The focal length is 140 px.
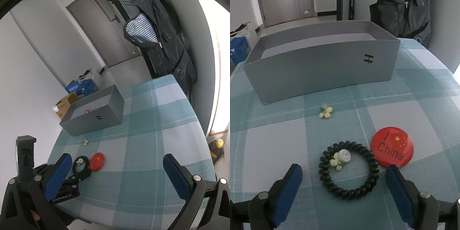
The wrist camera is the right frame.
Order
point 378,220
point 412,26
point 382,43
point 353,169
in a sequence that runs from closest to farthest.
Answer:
point 378,220
point 353,169
point 382,43
point 412,26

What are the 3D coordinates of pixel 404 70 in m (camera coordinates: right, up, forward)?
(0.099, 0.077, 0.212)

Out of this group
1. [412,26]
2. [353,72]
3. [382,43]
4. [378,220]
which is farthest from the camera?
[412,26]

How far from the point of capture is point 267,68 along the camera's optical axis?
127 mm

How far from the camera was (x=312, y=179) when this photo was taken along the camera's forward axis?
110 mm

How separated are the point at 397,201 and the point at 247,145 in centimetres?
15.4

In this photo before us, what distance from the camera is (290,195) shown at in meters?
0.08

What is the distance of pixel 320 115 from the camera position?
14.9 cm

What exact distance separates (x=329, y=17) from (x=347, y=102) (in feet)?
7.38

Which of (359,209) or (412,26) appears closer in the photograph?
(359,209)

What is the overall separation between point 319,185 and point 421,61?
270 millimetres

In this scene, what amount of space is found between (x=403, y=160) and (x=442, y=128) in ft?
0.26

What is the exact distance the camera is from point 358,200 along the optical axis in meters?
0.10

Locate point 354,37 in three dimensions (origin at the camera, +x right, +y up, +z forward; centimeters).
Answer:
(1.6, 13.4, 21.8)

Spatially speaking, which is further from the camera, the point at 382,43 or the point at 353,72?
the point at 353,72

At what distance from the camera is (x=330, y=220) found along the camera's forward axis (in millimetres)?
88

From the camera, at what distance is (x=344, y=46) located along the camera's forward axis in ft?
0.44

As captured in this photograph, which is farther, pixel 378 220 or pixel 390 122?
pixel 390 122

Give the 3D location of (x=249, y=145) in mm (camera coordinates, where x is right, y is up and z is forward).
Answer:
(-104, -31, 126)

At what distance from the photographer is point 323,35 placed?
0.667 feet

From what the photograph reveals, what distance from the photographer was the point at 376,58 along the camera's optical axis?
0.515 feet

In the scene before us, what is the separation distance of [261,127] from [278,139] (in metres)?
0.03

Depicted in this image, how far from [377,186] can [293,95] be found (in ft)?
0.46
